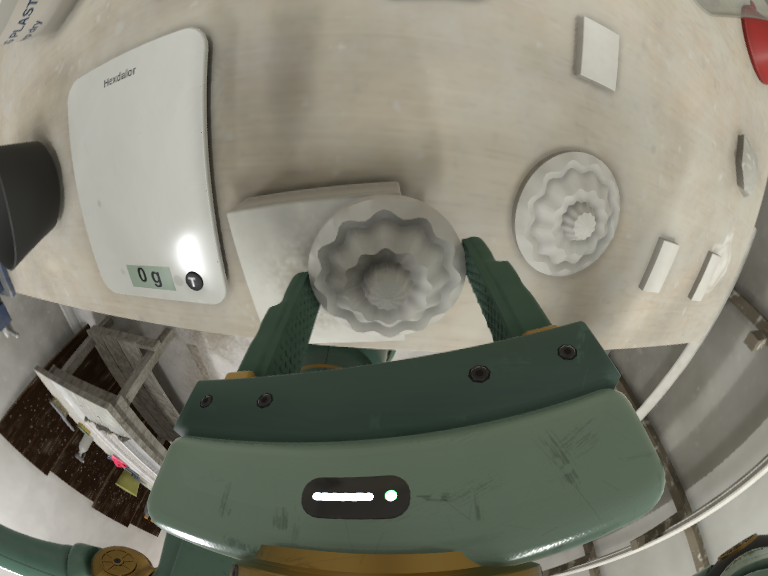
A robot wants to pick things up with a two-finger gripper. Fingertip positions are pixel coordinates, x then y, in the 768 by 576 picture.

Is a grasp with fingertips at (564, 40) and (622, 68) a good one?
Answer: Yes

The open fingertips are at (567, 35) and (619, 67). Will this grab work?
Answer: Yes

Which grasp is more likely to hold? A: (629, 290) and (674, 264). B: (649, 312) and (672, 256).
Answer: A

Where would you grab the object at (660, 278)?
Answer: [[632, 274], [679, 254]]

